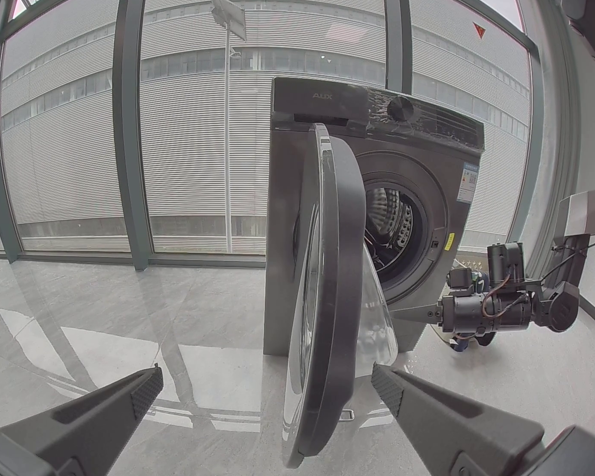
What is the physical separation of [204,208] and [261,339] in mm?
846

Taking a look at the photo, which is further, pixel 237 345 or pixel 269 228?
pixel 237 345

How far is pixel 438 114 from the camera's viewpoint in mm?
488

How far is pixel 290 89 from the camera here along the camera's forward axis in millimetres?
443

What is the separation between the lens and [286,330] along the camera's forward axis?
67.6cm

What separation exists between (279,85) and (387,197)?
1.275 feet

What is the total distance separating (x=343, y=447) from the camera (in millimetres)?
449

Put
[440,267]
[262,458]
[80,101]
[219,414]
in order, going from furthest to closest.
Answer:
[80,101] > [440,267] > [219,414] > [262,458]

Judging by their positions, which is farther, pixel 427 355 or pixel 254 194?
pixel 254 194

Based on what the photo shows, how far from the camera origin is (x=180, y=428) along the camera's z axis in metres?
0.426

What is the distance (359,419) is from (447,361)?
19.36 inches

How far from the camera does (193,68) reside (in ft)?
3.193

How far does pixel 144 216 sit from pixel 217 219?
470 millimetres

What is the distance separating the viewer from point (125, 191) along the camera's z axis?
1007 millimetres

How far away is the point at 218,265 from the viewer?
131.1 cm

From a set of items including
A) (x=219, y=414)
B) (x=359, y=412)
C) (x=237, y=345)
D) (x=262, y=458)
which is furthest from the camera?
(x=237, y=345)

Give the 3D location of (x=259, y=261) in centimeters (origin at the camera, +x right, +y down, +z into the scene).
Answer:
(-22.8, 14.1, 134.6)

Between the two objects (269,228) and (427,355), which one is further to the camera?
(427,355)

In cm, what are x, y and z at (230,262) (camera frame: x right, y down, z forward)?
(-41.0, 14.6, 131.9)

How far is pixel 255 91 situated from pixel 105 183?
1066 mm

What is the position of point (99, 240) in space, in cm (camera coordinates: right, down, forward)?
(-137.3, -1.3, 119.7)

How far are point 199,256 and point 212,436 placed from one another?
42.08 inches

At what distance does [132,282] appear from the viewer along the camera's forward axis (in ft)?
3.406
